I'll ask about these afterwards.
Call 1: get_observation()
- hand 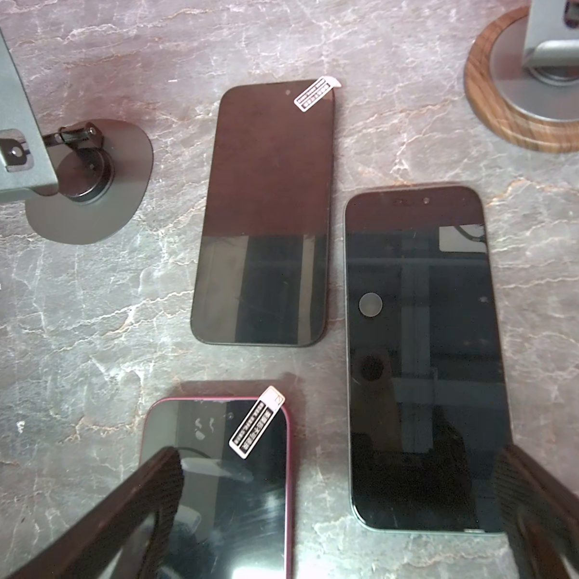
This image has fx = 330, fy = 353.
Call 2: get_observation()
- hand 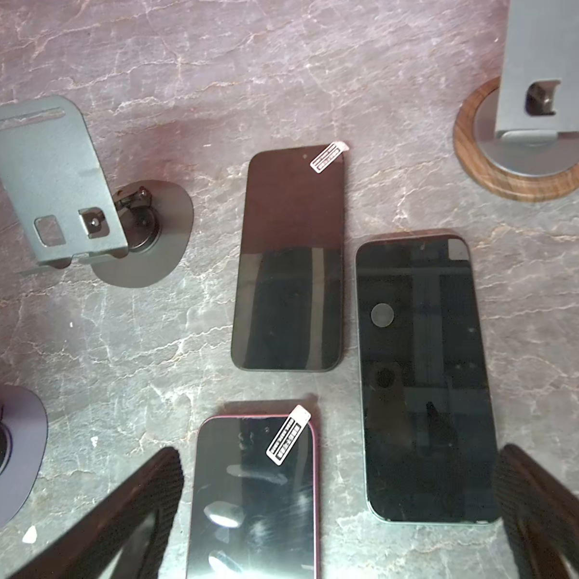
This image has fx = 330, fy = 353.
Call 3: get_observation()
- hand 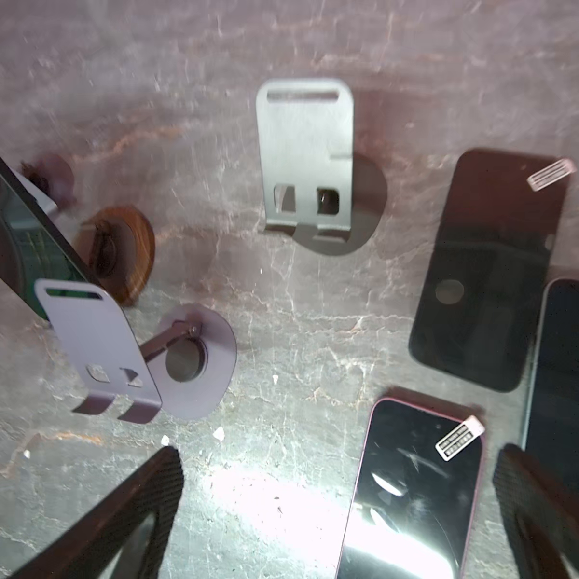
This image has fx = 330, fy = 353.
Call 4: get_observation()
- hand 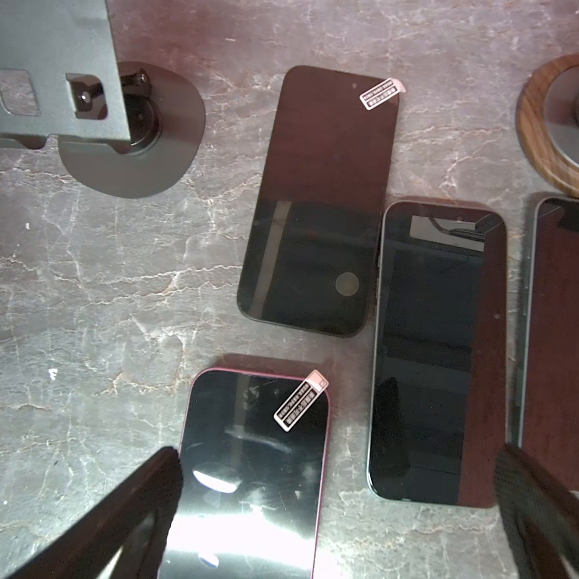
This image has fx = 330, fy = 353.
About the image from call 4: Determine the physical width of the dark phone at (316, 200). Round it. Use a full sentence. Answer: Side to side, the width of the dark phone at (316, 200) is about 7 cm.
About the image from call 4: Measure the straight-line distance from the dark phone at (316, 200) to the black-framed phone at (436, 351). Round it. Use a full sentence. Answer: The vector from the dark phone at (316, 200) to the black-framed phone at (436, 351) has a length of 10 cm.
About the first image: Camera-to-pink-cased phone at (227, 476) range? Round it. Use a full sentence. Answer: The distance between the camera and the pink-cased phone at (227, 476) comes out to 14 cm.
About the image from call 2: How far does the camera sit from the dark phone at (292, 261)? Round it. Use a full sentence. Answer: The distance from the camera to the dark phone at (292, 261) is 22 cm.
